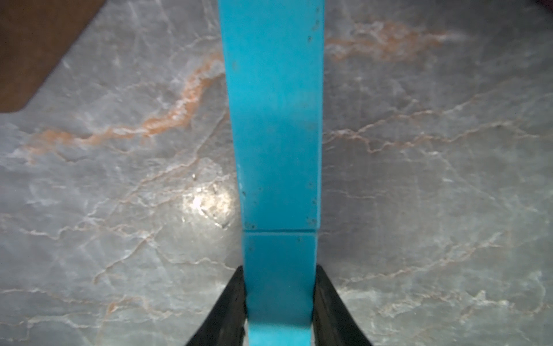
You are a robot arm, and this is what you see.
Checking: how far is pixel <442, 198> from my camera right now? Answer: 0.085 m
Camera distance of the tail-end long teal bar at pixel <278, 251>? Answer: 0.077 m
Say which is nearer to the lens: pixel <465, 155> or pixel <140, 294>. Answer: pixel <465, 155>
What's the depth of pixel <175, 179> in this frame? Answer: 0.085 m
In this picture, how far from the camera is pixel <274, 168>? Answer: 0.068 m
